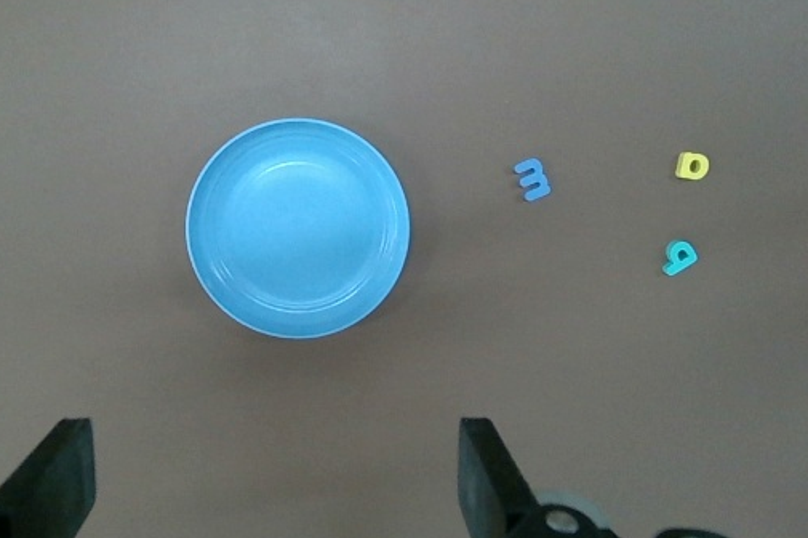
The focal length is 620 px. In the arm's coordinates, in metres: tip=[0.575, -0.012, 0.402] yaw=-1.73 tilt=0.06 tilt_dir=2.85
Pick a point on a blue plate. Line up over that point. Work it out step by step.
Blue plate: at (300, 229)
Spot straight below the gripper: (309, 201)
Offset right in the picture ≈ -0.009 m
Offset up in the picture ≈ -0.026 m
Picture right, in the arm's axes = (cos(yaw), sin(yaw)) = (cos(-1.73), sin(-1.73)) = (-0.159, -0.987)
Picture up, in the arm's axes = (-sin(yaw), cos(yaw)) = (0.987, -0.159)
Move = offset right × picture right + offset up × picture up = -0.009 × (-0.159, -0.987) + (-0.026) × (0.987, -0.159) = (-0.024, 0.013) m
Target = tip + move = (0.575, -0.012) + (-0.024, 0.013) = (0.551, 0.001) m
Distance to move = √((-0.024)² + 0.013²) = 0.027 m
Lined up to begin with (within 0.02 m)? 0.027 ≥ 0.02, so no
